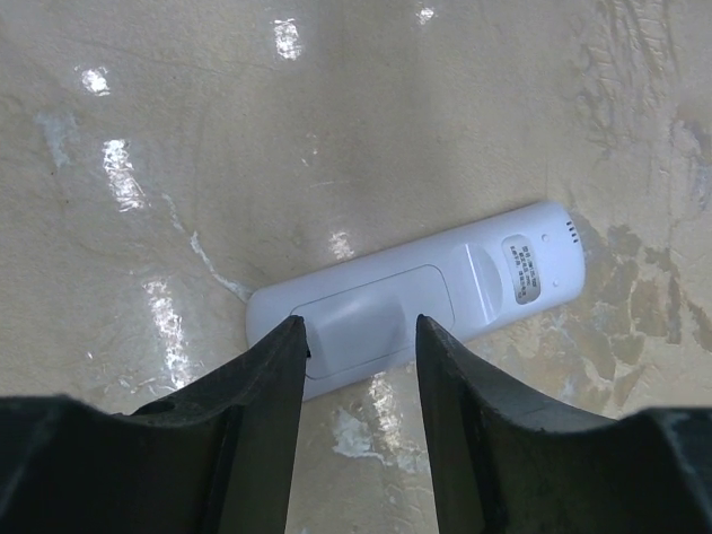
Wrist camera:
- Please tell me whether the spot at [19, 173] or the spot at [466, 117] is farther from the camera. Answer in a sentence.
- The more distant is the spot at [466, 117].
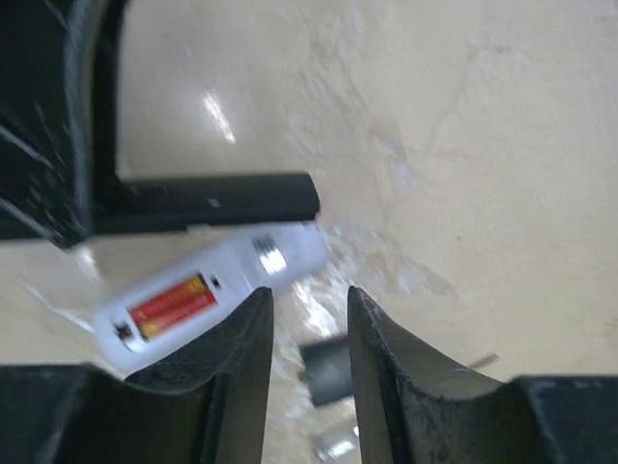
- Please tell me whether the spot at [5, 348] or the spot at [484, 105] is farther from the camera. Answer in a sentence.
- The more distant is the spot at [484, 105].
